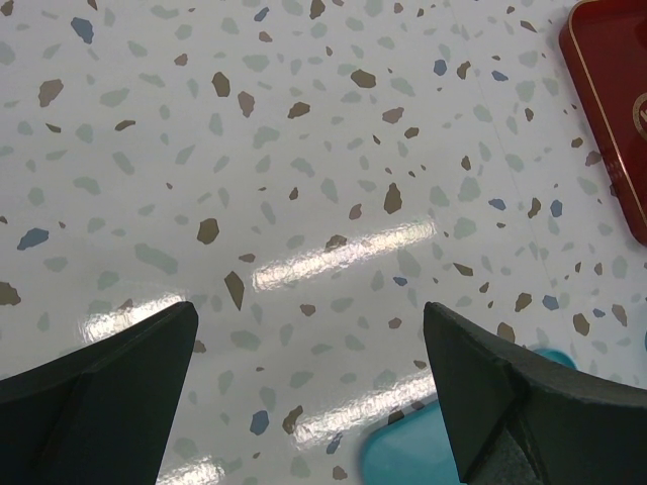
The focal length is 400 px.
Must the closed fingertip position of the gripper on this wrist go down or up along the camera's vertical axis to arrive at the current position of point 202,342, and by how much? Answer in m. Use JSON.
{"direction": "down", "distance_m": 0.040}

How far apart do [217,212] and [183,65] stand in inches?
4.56

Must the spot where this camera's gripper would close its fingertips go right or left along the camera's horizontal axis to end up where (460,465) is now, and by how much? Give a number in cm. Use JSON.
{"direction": "right", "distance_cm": 4.5}

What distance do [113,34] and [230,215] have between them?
0.522ft

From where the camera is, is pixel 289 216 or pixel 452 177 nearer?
pixel 289 216

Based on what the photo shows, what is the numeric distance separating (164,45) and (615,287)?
0.415 metres

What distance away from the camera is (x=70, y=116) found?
26.9cm

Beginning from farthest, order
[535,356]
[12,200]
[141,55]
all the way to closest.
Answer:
[141,55] → [12,200] → [535,356]

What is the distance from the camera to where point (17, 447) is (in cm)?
6.3

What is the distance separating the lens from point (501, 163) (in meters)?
0.332

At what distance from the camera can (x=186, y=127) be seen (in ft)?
0.932

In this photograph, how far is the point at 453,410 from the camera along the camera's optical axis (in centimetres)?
11.4

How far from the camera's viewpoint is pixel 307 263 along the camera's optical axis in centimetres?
28.6

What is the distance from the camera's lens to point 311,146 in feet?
0.987

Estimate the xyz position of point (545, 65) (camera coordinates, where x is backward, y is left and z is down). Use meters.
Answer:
(-0.358, -0.198, -0.166)

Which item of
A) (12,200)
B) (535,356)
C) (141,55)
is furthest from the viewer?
(141,55)

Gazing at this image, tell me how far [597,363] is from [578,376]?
0.303 meters

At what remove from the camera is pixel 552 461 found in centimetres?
6.5

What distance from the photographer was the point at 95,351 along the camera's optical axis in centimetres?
9.4

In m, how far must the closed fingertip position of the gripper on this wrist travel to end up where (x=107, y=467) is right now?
0.078

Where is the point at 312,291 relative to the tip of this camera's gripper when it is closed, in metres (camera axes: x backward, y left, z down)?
(-0.135, 0.004, 0.008)

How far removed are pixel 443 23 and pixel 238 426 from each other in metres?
0.364

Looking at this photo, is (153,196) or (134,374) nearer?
(134,374)

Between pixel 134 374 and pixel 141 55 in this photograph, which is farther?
pixel 141 55

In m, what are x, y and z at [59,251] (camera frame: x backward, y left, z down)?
(-0.255, 0.177, 0.003)

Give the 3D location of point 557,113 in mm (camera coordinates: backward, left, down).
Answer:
(-352, -206, -119)

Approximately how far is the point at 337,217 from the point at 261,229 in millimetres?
57
